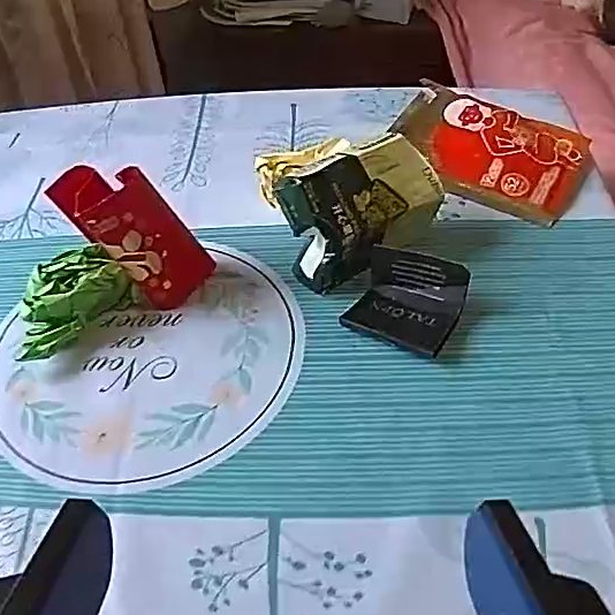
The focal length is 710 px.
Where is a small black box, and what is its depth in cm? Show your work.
Position in the image: (410, 316)
Edges: (389, 343), (427, 253)
Apparent span = √((427 − 389)² + (343 − 253)²) = 98 px
Physical span ≈ 6.1 cm
Distance = focal length × physical span ÷ apparent span = 710 × 6.1 ÷ 98 = 44.2 cm
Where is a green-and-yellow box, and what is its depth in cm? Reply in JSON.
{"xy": [356, 206], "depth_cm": 42.6}
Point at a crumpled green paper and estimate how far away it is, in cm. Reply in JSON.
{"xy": [68, 304], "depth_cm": 42.7}
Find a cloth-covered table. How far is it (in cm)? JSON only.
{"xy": [425, 425], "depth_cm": 37.8}
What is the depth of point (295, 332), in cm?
43.6
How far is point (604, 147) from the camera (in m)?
0.801
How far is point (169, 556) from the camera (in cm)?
33.4
